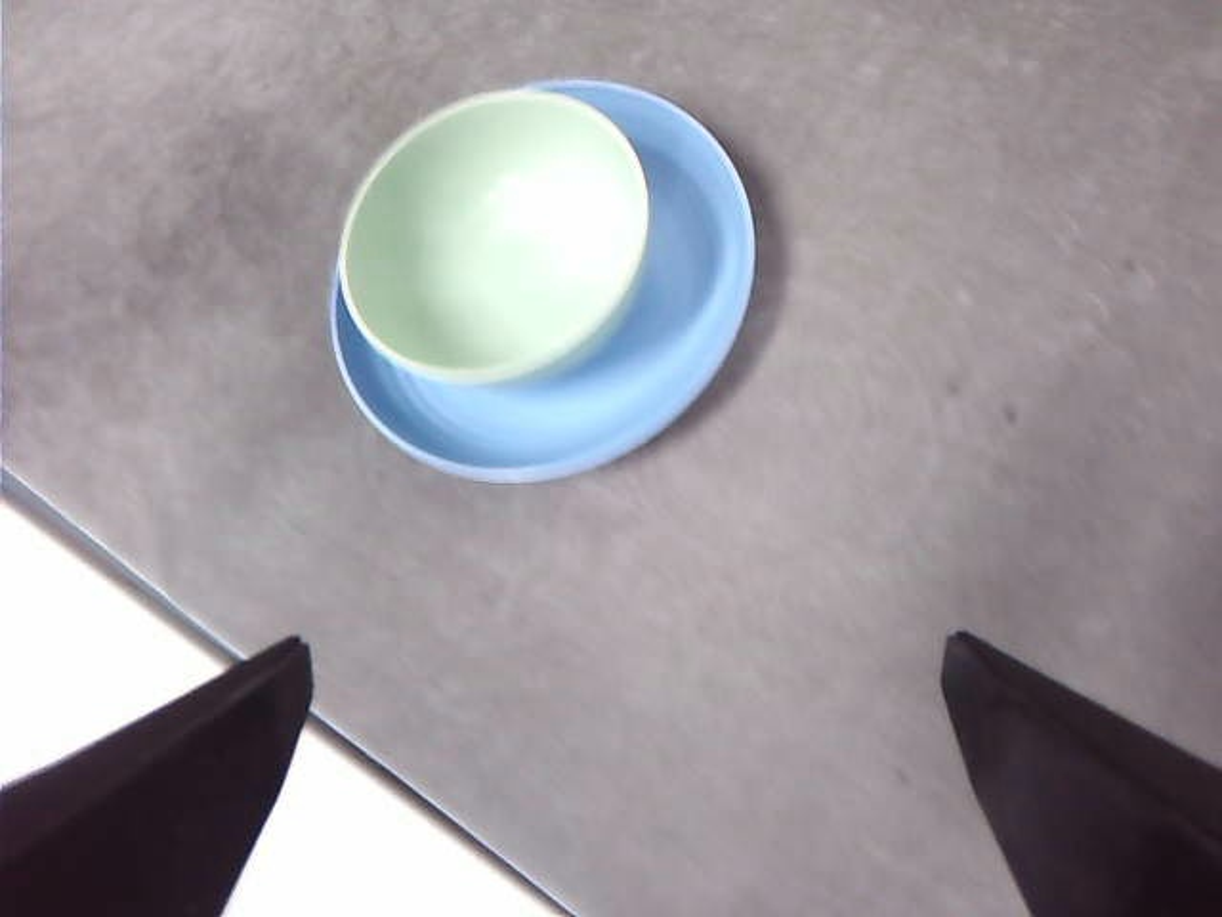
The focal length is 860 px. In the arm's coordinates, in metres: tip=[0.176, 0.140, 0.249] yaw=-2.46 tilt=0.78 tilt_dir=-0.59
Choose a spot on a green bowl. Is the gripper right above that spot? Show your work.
Green bowl: at (499, 234)
Spot straight below the gripper: (789, 745)
Offset right in the image ~ -0.122 m
Offset up in the image ~ 0.230 m
Image right, in the arm's axes = (cos(yaw), sin(yaw)) = (cos(-2.46), sin(-2.46)) = (-0.777, -0.630)
Image up, in the arm's axes = (-sin(yaw), cos(yaw)) = (0.630, -0.777)
Move = offset right * image right + offset up * image up = -0.122 * (-0.777, -0.630) + 0.230 * (0.630, -0.777) = (0.240, -0.102) m
New position = tip + move = (0.176, 0.140) + (0.240, -0.102) = (0.416, 0.038) m
Distance to move = sqrt(0.240**2 + (-0.102)**2) = 0.261 m
Lined up (within 0.02 m)? 0.261 >= 0.02, so no
